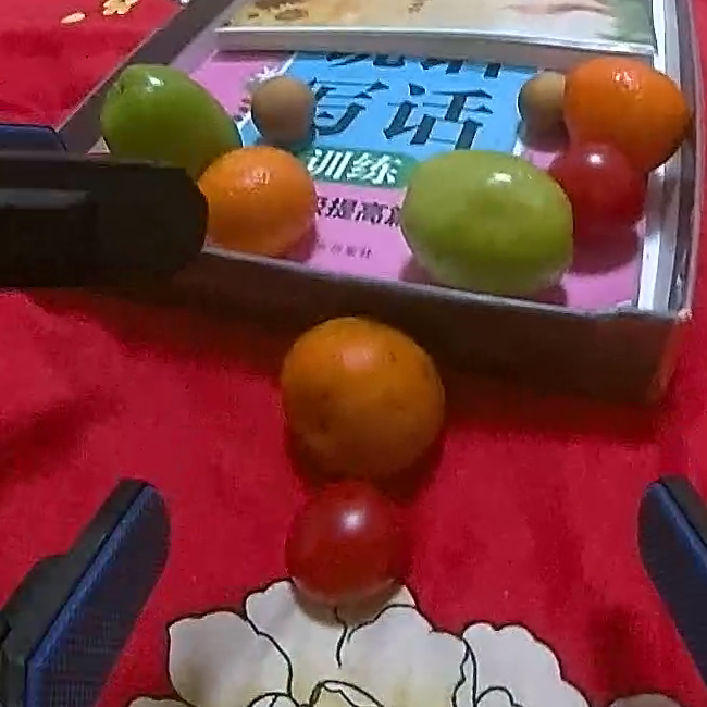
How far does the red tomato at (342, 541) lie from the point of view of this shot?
Somewhere near 14.7 centimetres.

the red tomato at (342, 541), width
2.8 centimetres wide.

